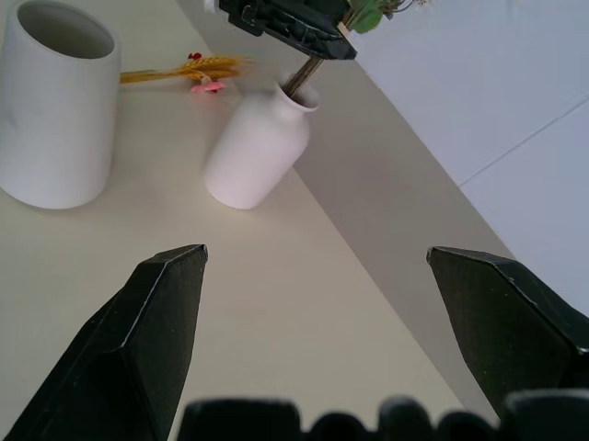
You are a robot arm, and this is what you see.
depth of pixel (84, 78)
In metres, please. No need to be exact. Looks like 0.22 metres.
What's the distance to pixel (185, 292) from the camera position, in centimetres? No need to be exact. It's roughly 8 centimetres from the lens.
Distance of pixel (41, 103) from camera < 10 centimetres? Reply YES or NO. NO
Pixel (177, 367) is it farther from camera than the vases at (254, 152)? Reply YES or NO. NO
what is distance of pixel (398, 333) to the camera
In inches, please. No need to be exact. Maybe 18 inches.
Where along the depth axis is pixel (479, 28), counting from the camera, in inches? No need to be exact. Somewhere near 23 inches.
